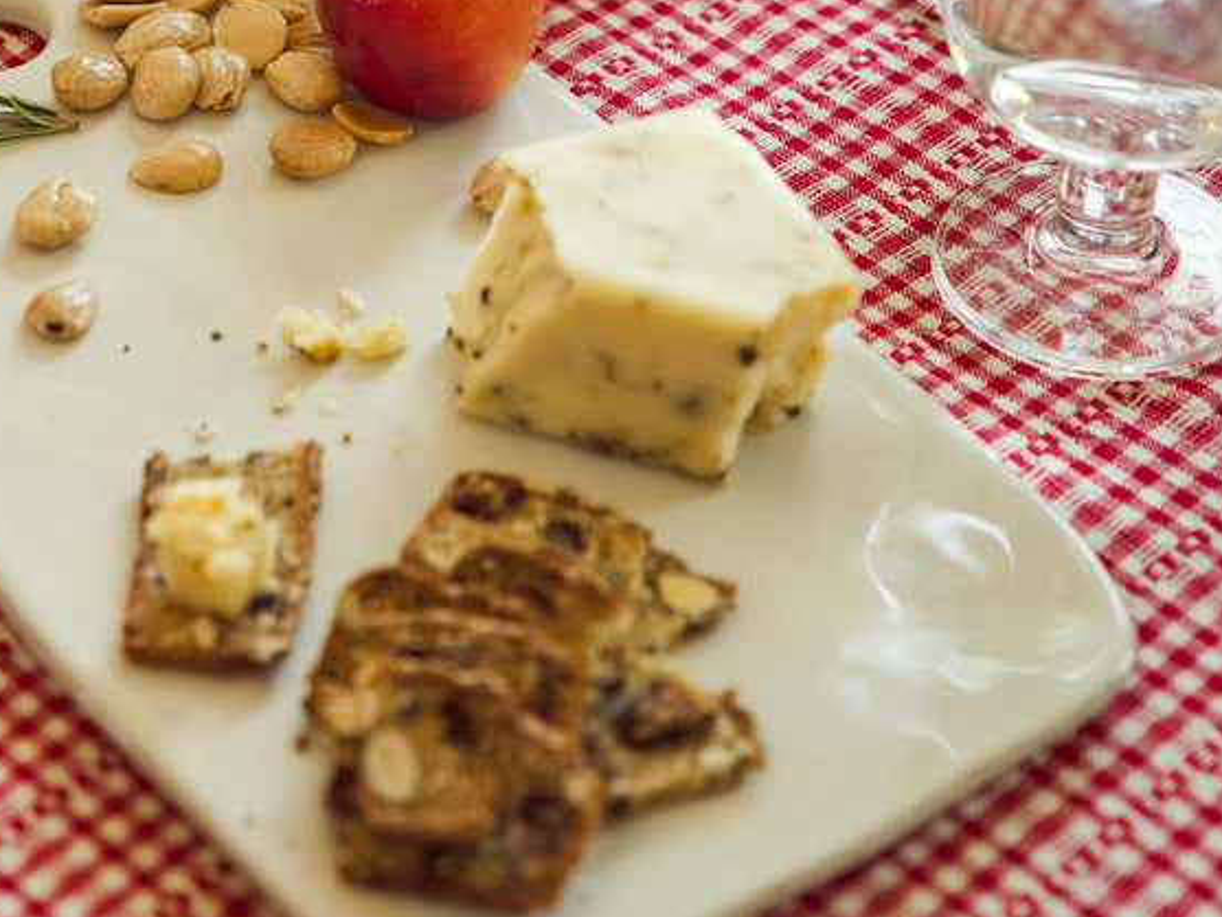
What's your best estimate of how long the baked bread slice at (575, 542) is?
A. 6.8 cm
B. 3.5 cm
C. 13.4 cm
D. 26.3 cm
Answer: A
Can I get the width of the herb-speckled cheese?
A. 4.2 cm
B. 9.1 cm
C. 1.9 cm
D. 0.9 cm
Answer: B
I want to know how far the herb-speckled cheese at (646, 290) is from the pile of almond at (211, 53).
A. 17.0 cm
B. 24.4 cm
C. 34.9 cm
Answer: A
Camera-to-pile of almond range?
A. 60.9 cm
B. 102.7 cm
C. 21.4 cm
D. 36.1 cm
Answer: B
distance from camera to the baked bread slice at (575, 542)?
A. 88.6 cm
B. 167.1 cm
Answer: A
